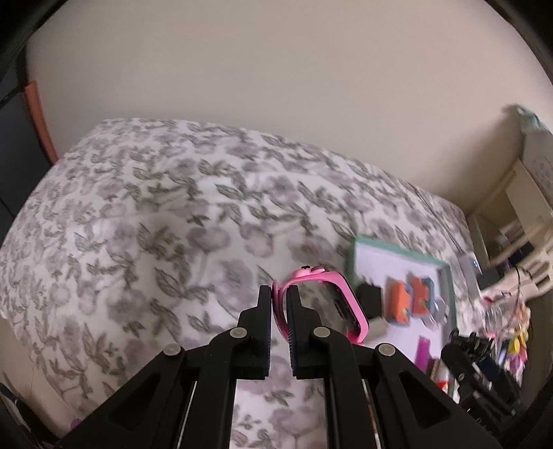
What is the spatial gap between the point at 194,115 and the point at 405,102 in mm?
548

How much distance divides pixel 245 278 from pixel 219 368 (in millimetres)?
237

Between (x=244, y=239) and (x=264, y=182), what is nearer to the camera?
(x=244, y=239)

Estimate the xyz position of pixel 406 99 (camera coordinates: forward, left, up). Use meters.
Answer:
(0.342, -0.301, 0.316)

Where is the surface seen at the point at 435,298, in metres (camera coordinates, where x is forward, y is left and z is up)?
(0.296, -0.293, -0.113)

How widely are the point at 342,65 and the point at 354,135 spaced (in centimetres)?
18.0

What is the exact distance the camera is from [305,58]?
0.338m

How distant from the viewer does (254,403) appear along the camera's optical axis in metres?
0.202

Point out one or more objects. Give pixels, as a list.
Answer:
- pink watch band [325,301]

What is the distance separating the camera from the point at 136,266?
27.0cm

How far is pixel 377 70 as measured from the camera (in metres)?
0.314

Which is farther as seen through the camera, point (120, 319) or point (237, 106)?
point (237, 106)

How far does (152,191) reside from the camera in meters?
0.351

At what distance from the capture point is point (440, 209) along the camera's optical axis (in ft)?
1.488

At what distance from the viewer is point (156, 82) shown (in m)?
0.417

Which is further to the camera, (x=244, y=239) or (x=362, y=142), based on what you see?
(x=362, y=142)

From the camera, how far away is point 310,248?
332mm

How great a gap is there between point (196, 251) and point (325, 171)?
12.26 inches
